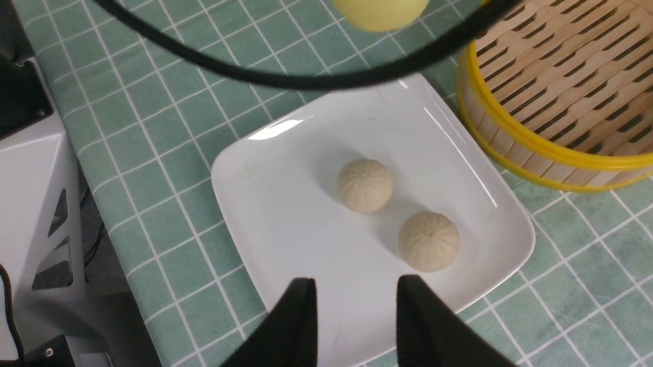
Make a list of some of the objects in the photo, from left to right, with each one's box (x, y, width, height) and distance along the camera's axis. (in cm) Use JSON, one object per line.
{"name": "white square plate", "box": [212, 75, 323, 292], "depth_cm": 45.7}
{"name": "beige round bun", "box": [337, 159, 56, 54], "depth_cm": 41.4}
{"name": "beige round bun", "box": [398, 212, 62, 60], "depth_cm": 38.7}
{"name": "bamboo steamer basket", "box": [458, 0, 195, 192], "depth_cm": 45.1}
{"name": "yellow object", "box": [458, 42, 195, 150], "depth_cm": 41.4}

